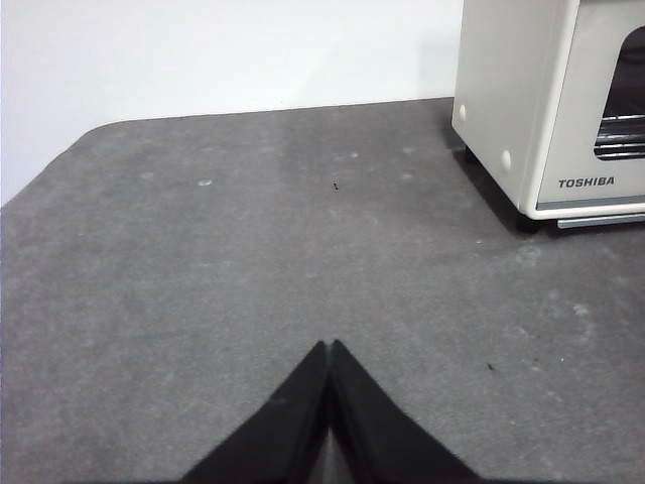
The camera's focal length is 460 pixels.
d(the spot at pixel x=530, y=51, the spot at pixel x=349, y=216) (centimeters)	19.2
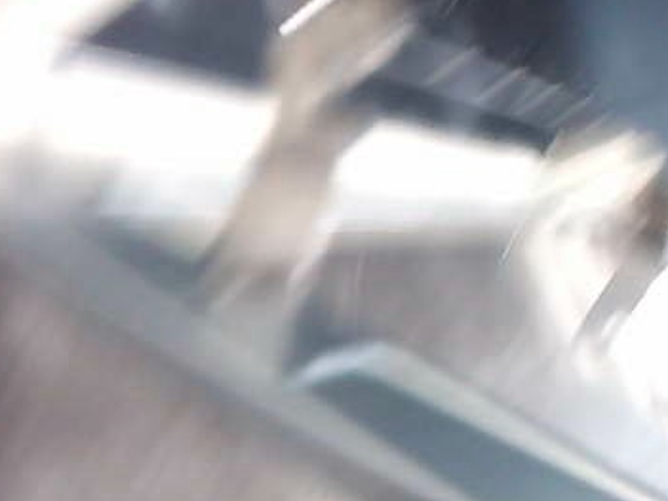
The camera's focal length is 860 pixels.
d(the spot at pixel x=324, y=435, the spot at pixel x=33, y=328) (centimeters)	11.6
